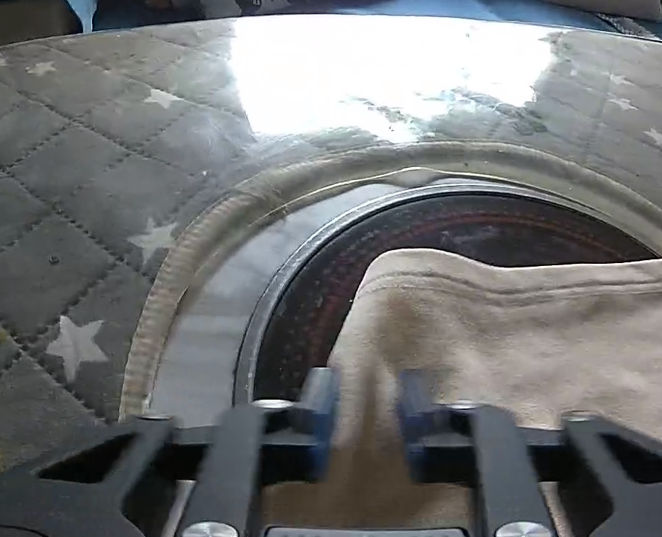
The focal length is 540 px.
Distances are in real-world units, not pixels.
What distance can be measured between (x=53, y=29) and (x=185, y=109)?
31.94 inches

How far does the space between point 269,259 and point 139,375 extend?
73 mm

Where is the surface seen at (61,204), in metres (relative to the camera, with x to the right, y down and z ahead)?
(-0.128, -0.029, 0.231)

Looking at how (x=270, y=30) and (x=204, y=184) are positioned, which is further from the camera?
(x=270, y=30)

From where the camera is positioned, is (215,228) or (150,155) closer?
(215,228)

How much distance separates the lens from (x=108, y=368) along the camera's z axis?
0.584 feet

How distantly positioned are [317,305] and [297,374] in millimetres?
32

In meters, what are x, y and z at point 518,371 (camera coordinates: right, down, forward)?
(0.066, 0.037, 0.181)

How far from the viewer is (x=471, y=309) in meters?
0.189

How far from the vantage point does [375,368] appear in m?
0.166

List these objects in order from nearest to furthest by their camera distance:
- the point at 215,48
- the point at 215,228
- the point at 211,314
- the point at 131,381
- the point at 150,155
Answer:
the point at 131,381 < the point at 211,314 < the point at 215,228 < the point at 150,155 < the point at 215,48

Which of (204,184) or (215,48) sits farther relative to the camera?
(215,48)

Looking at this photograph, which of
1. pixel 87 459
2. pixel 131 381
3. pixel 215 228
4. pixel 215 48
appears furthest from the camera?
pixel 215 48

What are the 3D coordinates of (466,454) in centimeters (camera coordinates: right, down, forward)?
(2.4, 3.4, 9.2)

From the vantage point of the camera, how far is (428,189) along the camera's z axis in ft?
0.858

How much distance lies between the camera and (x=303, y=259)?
223 millimetres

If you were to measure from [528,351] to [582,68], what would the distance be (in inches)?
12.27

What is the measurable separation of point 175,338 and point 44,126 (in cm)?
17.3

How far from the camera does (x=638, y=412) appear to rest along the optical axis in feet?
0.588

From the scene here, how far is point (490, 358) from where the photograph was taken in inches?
7.18

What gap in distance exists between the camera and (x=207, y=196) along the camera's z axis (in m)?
0.242

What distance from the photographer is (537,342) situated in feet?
0.638

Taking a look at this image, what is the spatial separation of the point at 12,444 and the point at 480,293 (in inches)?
6.96
